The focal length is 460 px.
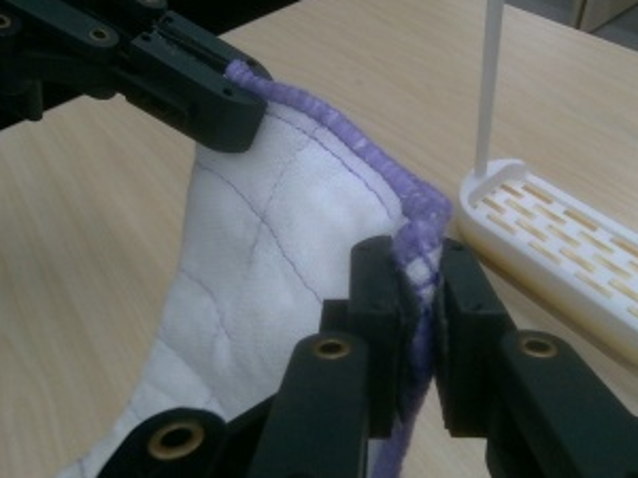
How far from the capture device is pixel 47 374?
0.279 metres

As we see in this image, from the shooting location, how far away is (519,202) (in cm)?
28.4

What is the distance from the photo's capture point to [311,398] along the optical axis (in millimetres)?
58

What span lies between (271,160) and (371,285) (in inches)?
2.74

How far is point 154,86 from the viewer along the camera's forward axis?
0.146 metres

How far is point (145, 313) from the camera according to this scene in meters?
0.295

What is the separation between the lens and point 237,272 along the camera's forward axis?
13.3cm

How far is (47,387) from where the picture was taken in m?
0.274

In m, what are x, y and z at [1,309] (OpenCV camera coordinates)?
(-0.204, 0.045, 0.317)

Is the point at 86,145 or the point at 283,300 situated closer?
the point at 283,300

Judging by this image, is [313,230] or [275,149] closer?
[313,230]

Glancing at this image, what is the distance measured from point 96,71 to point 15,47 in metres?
0.020

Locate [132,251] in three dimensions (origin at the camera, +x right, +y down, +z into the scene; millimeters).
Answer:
(-127, 9, 330)

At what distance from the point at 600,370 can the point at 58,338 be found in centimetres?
30.9

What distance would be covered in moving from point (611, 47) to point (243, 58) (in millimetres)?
395

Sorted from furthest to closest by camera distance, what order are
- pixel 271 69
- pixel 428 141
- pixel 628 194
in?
pixel 271 69, pixel 428 141, pixel 628 194

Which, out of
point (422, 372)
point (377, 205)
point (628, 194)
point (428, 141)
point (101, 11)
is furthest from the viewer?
point (428, 141)

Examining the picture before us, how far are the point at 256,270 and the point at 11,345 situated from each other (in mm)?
245

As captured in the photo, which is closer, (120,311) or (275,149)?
(275,149)

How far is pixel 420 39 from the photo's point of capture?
453 millimetres

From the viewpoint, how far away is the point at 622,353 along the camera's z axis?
22.1 cm

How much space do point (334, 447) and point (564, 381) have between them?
31mm

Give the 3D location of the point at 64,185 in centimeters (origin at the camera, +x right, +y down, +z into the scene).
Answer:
(-20.1, -4.2, 38.8)
